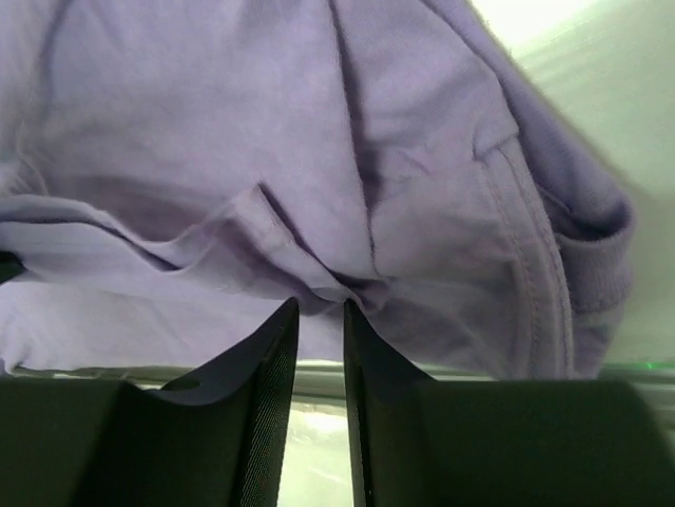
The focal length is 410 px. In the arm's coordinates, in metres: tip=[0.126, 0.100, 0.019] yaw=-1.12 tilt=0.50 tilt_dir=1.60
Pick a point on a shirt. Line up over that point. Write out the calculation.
Shirt: at (212, 138)
Going straight down, the gripper lands at: (325, 298)
Gap right in the picture ≈ -0.041 m
Gap up in the picture ≈ 0.053 m
Picture right, in the arm's axes = (cos(yaw), sin(yaw)) = (cos(-1.12), sin(-1.12)) = (0.436, -0.900)
Picture up, in the arm's axes = (-sin(yaw), cos(yaw)) = (0.900, 0.436)
Move = gap right · picture right + gap up · picture up = -0.041 · (0.436, -0.900) + 0.053 · (0.900, 0.436) = (0.030, 0.060) m
Goal = tip + move = (0.126, 0.100) + (0.030, 0.060) = (0.156, 0.160) m
Length of the move = √(0.030² + 0.060²) = 0.067 m
Lined up already (within 0.02 m)? 0.067 ≥ 0.02, so no
